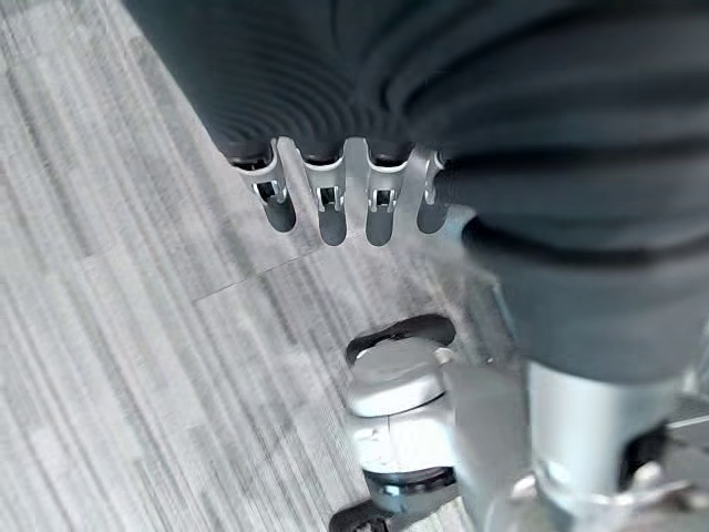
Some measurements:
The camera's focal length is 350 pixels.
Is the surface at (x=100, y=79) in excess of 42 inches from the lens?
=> no
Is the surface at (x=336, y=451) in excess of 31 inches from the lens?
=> no
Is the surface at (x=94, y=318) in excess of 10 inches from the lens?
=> yes
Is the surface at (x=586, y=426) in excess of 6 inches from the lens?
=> no
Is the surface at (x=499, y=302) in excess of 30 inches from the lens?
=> no
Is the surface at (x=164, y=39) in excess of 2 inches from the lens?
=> yes
